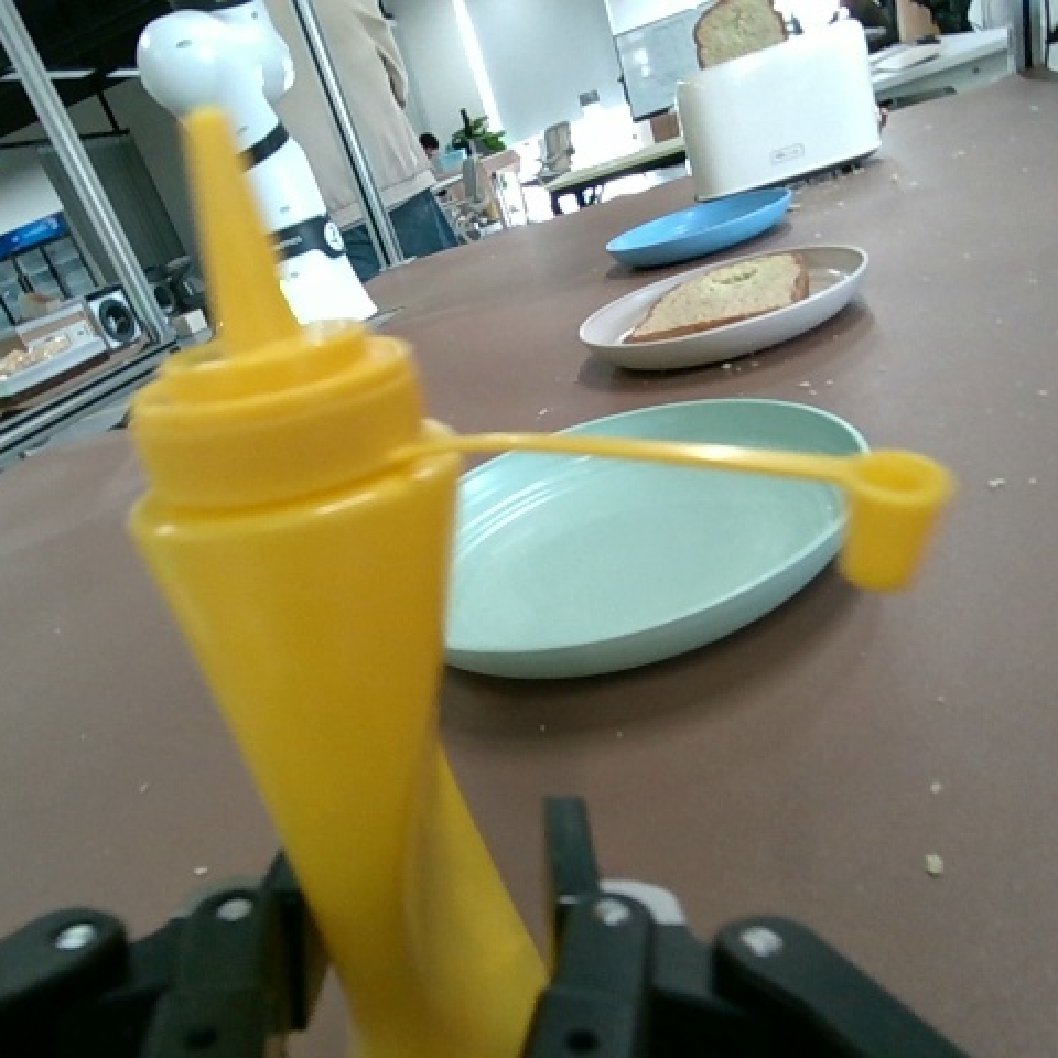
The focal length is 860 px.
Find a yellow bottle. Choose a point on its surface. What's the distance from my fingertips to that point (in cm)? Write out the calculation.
Where the fingertips would meet: at (450, 843), depth ≈ 16.4 cm
Yellow bottle: at (296, 545), depth ≈ 8.0 cm
Ahead = object depth − fingertip depth = 8.0 − 16.4 = -8.4 cm
Right of the fingertips ≈ -0.9 cm
Down from the fingertips ≈ -5.9 cm
Total distance = √(ahead² + right² + down²) = √((-8.4)² + (-0.9)² + (-5.9)²) = 10.3 cm
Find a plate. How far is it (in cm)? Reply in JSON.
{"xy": [596, 567], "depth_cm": 33.8}
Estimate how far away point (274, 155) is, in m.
1.05
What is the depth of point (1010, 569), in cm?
26.4
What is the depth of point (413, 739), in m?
0.10
